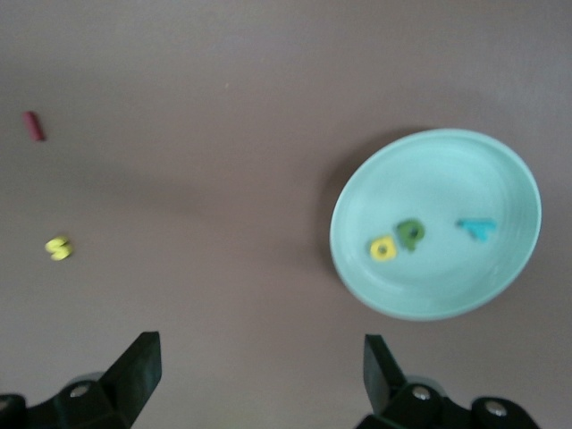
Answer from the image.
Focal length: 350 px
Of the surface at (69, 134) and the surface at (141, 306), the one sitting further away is the surface at (141, 306).
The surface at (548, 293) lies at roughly 380 mm from the camera.
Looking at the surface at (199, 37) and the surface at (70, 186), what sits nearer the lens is the surface at (199, 37).
